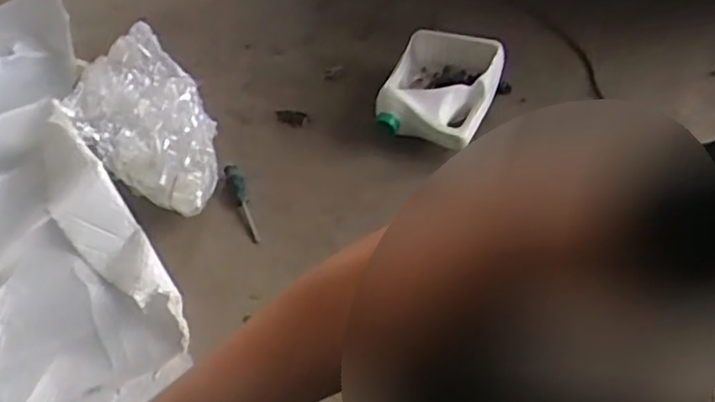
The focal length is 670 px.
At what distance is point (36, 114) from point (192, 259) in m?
0.513

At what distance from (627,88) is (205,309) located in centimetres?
110.5

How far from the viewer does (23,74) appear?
156.4cm

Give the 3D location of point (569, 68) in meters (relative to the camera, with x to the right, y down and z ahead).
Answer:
(0.476, -0.298, 1.519)

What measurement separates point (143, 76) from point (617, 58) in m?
1.073

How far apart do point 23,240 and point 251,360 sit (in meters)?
0.864

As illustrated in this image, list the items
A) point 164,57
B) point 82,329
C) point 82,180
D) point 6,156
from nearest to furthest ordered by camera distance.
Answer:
point 82,329, point 82,180, point 6,156, point 164,57

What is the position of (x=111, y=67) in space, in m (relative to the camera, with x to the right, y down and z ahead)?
(-0.540, -0.293, 1.482)

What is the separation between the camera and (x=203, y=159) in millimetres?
1249

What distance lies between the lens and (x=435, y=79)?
1.535 meters

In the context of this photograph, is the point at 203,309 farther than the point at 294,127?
No

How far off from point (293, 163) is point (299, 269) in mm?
239

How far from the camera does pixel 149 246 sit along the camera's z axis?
3.748ft

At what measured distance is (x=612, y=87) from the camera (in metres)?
1.578

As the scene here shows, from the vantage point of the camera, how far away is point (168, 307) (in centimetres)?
102.1

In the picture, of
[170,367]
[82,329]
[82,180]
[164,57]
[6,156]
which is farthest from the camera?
[164,57]

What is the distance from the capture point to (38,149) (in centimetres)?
125.8

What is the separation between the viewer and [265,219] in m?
1.199

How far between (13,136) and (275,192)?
54.4 centimetres

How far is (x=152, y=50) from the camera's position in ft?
4.994

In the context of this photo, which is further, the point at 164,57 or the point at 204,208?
the point at 164,57

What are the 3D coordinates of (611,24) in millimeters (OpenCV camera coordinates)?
(571, -396, 1514)

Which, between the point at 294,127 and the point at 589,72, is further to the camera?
the point at 589,72
